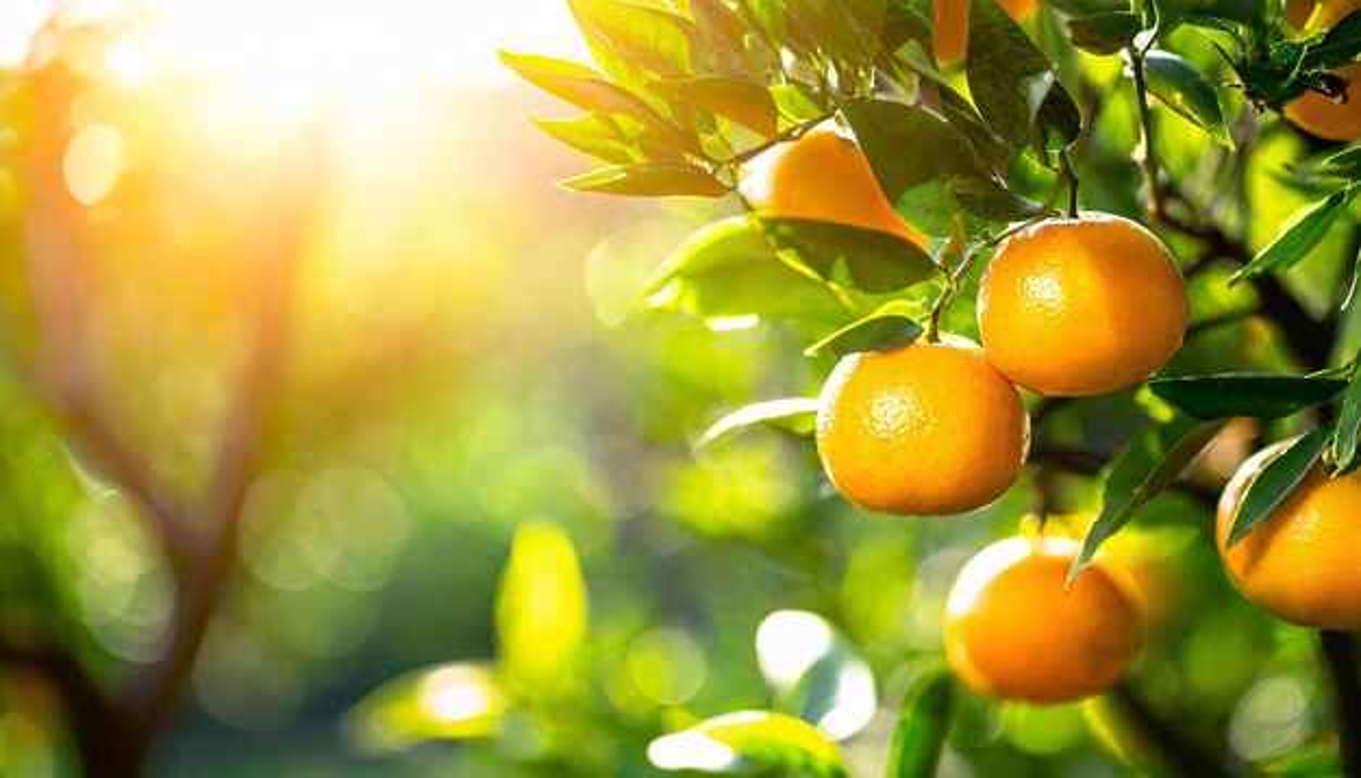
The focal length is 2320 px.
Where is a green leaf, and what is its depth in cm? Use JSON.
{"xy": [735, 279], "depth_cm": 89.5}
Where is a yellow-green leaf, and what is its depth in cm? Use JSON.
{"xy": [651, 181], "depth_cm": 70.9}
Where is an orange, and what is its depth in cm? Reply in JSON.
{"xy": [1081, 305], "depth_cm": 68.0}
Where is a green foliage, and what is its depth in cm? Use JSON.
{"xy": [1246, 394], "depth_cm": 70.7}
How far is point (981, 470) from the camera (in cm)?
71.9
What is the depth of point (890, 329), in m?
0.710
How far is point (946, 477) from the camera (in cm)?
72.0
